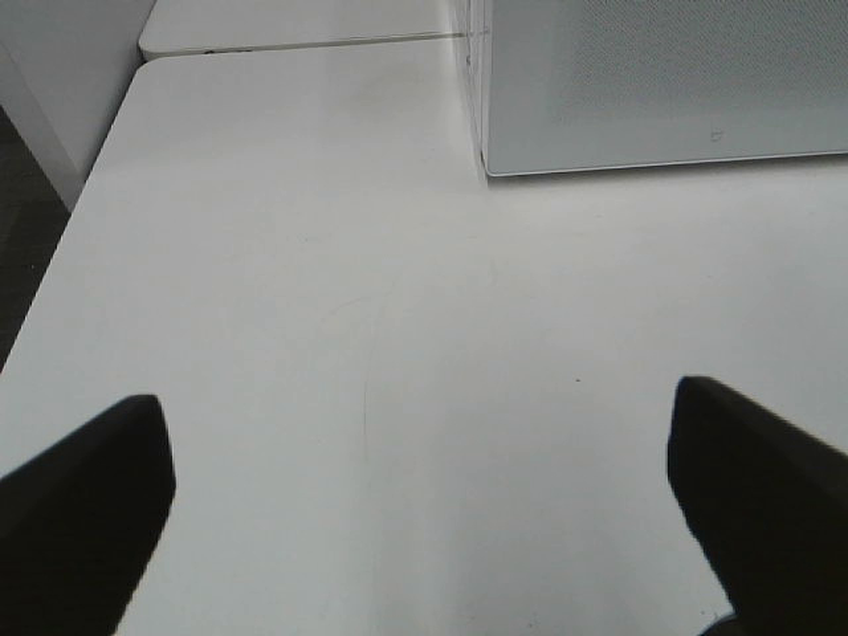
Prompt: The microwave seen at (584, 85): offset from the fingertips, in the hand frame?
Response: Right by 4.6 in; up by 1.7 in; forward by 14.4 in.

